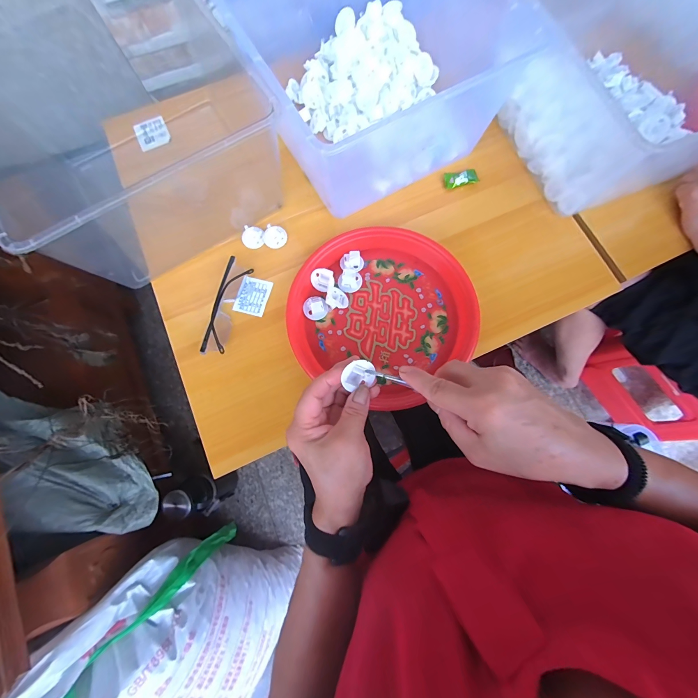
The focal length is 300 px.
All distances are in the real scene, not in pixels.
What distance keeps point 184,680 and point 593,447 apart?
675 millimetres

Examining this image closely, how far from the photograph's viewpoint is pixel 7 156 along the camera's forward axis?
1.614 feet

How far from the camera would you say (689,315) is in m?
0.470

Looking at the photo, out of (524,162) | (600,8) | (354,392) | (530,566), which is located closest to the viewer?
(530,566)

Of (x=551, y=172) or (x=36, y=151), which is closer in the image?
(x=551, y=172)

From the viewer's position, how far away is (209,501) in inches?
25.10

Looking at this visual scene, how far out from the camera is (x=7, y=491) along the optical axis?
43.7 centimetres

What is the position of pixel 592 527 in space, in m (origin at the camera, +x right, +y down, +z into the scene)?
(0.160, 0.118, 0.195)

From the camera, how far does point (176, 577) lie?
19.34 inches

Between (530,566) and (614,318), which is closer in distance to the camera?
(530,566)

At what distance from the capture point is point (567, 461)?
0.651ft

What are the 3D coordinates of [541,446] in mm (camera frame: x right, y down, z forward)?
(128, 65, 197)

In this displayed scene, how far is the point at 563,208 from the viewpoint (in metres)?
0.427

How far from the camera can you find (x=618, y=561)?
174 mm

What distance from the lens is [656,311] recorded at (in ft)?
1.625

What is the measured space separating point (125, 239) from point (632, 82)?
76.5 cm

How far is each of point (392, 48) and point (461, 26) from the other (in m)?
0.139

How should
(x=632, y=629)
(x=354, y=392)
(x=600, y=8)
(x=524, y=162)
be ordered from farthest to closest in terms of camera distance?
(x=600, y=8) > (x=524, y=162) > (x=354, y=392) > (x=632, y=629)

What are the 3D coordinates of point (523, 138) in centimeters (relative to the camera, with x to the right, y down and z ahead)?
(25.4, -30.7, 43.2)

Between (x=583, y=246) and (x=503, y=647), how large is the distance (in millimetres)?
488

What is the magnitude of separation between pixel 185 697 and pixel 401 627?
1.848ft

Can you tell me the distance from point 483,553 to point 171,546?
0.569 meters

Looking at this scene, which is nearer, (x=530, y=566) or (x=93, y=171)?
(x=530, y=566)
